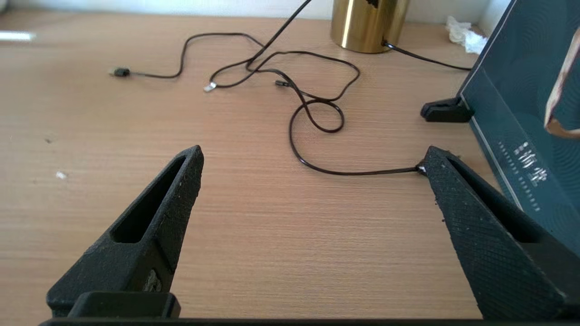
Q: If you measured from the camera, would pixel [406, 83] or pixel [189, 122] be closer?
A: Pixel [189, 122] is closer to the camera.
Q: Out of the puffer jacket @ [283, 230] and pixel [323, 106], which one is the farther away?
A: I can't tell, because I don't see any puffer jacket.
